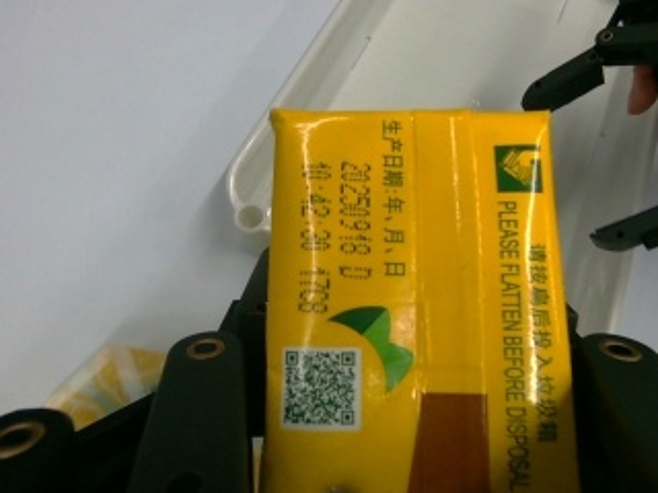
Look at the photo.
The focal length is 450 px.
[request] In this picture, how far from the camera is the point at (120, 105)?
a: 14.3cm
b: 57.2cm
c: 28.6cm
d: 114.5cm
[reply] c
[request] Given 50cm, is the point at (256, 169) nearer the camera than that?
a: Yes
b: No
[reply] a
[request] If you measured from the camera, would the point at (11, 173) or the point at (521, 302) be closer?
a: the point at (521, 302)
b: the point at (11, 173)
[reply] a
[request] How much distance separates the camera from the point at (161, 124)?
a: 13.5cm
b: 28.4cm
[reply] b
[request] What's the z-distance of the point at (284, 233) from the camera?
a: 3.6cm
b: 7.3cm
c: 1.8cm
d: 0.9cm
[reply] b
[request] What distance is the point at (556, 376) from the camera at?
a: 3.7cm
b: 6.8cm
[reply] b
